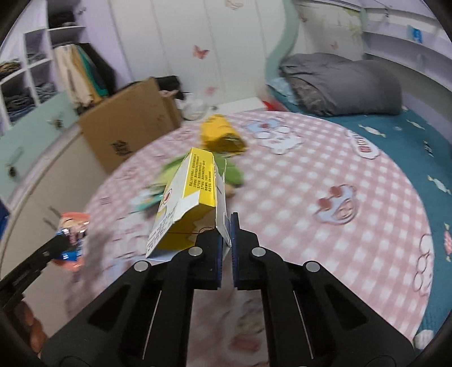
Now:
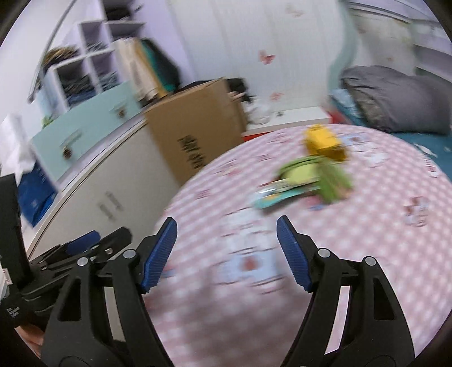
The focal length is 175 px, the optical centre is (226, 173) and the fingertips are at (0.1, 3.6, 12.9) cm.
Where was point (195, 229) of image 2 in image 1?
[95, 235]
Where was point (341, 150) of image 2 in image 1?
[235, 139]
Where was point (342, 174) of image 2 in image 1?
[233, 166]
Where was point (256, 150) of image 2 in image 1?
[157, 150]
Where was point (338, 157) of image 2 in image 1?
[235, 148]
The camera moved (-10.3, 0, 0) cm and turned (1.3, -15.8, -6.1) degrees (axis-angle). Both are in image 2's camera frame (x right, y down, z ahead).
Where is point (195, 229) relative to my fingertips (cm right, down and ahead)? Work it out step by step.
Same point in image 1: (95, 235)
Lens distortion: too large to triangulate
Estimated depth ≈ 24.6 cm
Right of the camera ≈ -4.6 cm
Down from the camera ≈ 8.2 cm
From the fingertips = (right, down, depth) - fingertips = (-4.6, 8.2, 24.6) - (0.1, 3.6, 12.9) = (-4.7, 4.6, 11.7) cm
Between the fingers? no
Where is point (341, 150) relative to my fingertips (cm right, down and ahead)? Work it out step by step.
Same point in image 1: (235, 139)
Lens distortion: too large to triangulate
Estimated depth ≈ 23.8 cm
Right of the camera ≈ 18.7 cm
Down from the camera ≈ -3.8 cm
From the fingertips = (right, down, depth) - fingertips = (18.7, -3.8, 23.8) - (0.1, 3.6, 12.9) = (18.6, -7.4, 10.9) cm
Between the fingers? no
